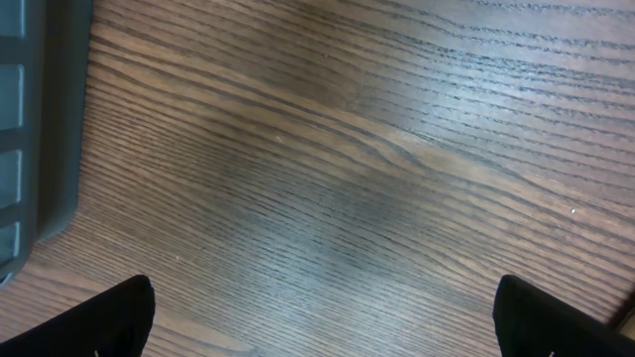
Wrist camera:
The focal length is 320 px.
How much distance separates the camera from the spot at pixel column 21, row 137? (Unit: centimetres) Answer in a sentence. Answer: In camera coordinates, the spot at pixel column 21, row 137 has a depth of 13.7 centimetres.
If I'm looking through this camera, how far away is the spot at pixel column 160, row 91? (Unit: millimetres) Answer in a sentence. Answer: In this image, the depth of the spot at pixel column 160, row 91 is roughly 170 millimetres.
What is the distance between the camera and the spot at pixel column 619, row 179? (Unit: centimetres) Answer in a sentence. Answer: The estimated depth of the spot at pixel column 619, row 179 from the camera is 14.8 centimetres.
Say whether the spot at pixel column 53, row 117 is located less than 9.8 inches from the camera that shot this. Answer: Yes
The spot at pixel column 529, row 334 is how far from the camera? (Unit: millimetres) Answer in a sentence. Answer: From the lens, the spot at pixel column 529, row 334 is about 72 millimetres away.
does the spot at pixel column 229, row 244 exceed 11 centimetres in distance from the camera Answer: Yes
